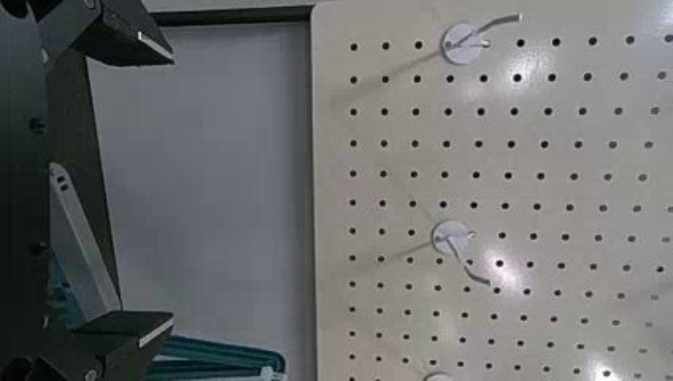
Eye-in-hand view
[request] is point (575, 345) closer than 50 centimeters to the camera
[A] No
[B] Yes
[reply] [B] Yes
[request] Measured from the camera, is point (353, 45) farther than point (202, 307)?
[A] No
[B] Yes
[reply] [A] No
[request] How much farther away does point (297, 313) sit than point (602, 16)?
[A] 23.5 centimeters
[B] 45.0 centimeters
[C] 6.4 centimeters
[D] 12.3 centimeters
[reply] [D] 12.3 centimeters
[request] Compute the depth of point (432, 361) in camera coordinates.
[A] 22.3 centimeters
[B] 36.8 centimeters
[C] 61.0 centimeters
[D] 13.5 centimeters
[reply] [B] 36.8 centimeters
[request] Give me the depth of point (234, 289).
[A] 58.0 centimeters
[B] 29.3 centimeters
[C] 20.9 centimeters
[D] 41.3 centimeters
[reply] [D] 41.3 centimeters
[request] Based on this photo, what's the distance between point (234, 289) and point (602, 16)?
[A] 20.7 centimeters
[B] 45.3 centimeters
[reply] [B] 45.3 centimeters
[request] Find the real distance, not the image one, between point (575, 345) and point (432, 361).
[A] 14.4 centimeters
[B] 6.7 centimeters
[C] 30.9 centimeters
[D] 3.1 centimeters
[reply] [A] 14.4 centimeters
